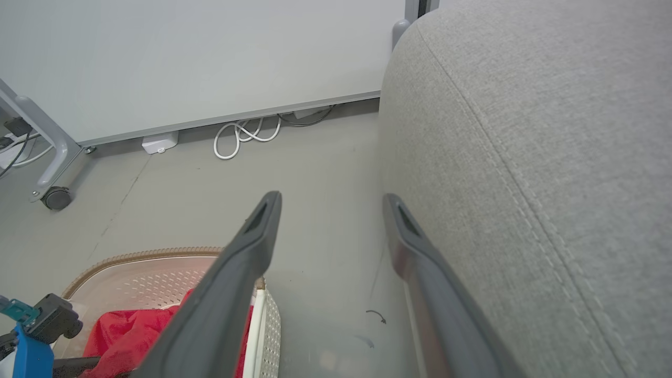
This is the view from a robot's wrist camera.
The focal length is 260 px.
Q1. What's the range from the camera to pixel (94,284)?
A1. The distance between the lens and pixel (94,284) is 34.4 centimeters.

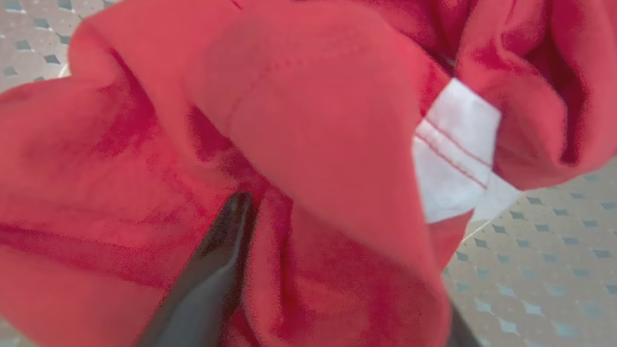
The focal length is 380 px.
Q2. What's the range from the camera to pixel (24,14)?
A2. The distance between the lens and pixel (24,14) is 12.9 centimeters.

